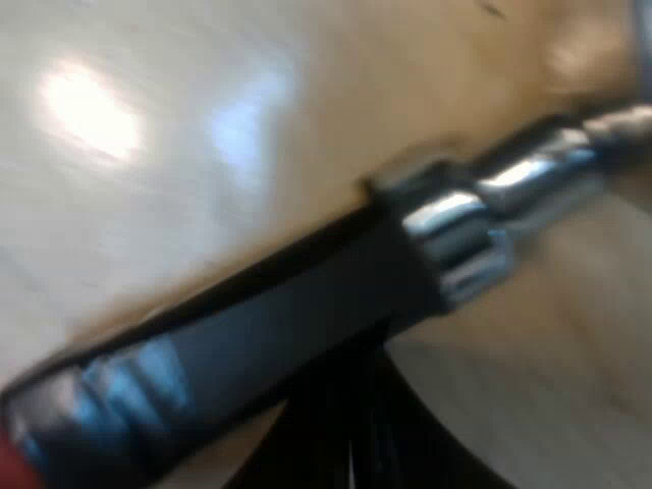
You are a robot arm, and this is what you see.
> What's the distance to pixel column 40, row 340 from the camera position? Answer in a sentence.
The range from the camera to pixel column 40, row 340 is 0.118 metres.
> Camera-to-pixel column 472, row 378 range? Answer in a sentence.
Measured from the camera, pixel column 472, row 378 is 0.120 metres away.
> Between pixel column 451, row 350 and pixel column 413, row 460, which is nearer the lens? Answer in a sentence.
The nearer to the camera, of pixel column 413, row 460 and pixel column 451, row 350, is pixel column 413, row 460.
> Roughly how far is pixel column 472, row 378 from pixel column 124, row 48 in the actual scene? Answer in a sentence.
From pixel column 472, row 378 to pixel column 124, row 48 it is 0.086 metres.
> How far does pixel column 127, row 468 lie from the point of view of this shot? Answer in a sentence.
In this image, the depth of pixel column 127, row 468 is roughly 0.102 metres.
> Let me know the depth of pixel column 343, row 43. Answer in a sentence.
Relative to the camera, pixel column 343, row 43 sits at a depth of 0.104 metres.
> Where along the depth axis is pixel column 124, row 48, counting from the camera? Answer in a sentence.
Pixel column 124, row 48 lies at roughly 0.104 metres from the camera.
